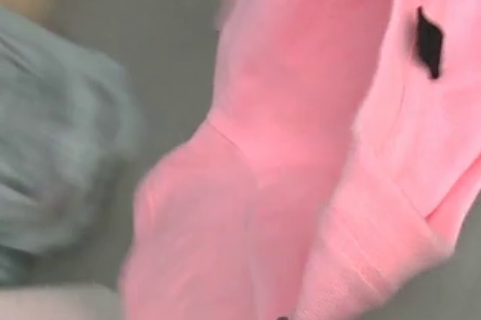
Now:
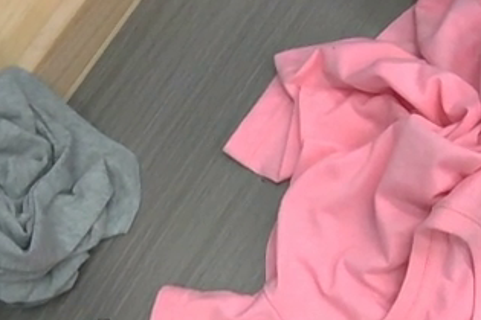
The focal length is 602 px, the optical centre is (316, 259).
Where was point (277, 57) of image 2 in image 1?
out of view
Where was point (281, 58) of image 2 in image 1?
out of view
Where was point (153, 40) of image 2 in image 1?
out of view
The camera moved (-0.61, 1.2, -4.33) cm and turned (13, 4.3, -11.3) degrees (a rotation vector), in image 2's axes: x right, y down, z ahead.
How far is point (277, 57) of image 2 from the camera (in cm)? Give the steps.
In image 1: out of view, so can't triangulate
Depth by eye ≈ 47.8 cm
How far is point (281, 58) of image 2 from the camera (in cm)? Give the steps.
In image 1: out of view, so can't triangulate
Depth by eye ≈ 47.6 cm
